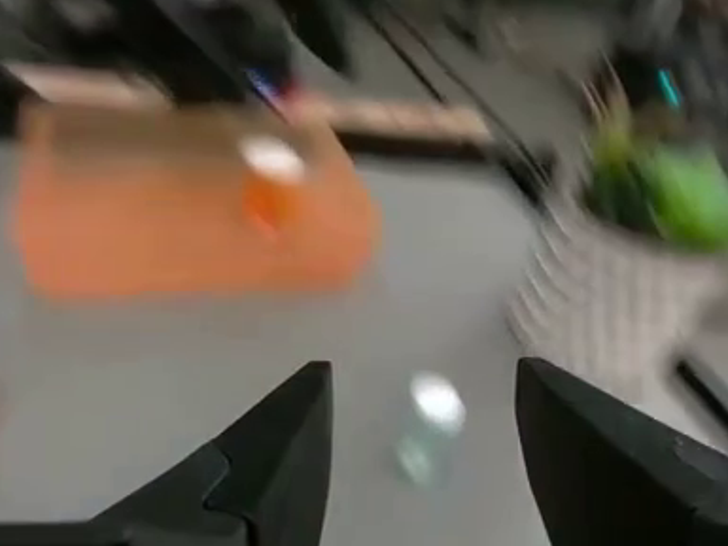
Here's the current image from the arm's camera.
How far apart, point to point, are the point at (311, 133) and the point at (666, 269)? [cm] Format: JSON
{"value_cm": 33.3}
Estimate the distance between the camera and the point at (450, 418). [cm] Format: JSON
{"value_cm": 32.0}
Is the point at (311, 133) nearer to the camera than the point at (108, 318), or the other way round? Format: JSON
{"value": "point at (108, 318)"}
is the point at (666, 269) more distant from the lens than the point at (216, 172)
Format: JSON
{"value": false}
Estimate the distance between the camera and the point at (93, 410). [cm] Format: JSON
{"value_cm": 35.1}
Give me the direct distance from the point at (216, 172) to the point at (93, 410). [cm] Format: JSON
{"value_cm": 30.5}
Length of the straight line joining the point at (108, 318) and the point at (148, 407)? [cm] Format: JSON
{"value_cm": 8.5}
Depth to the point at (148, 407), please. [cm] Format: JSON
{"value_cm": 36.0}
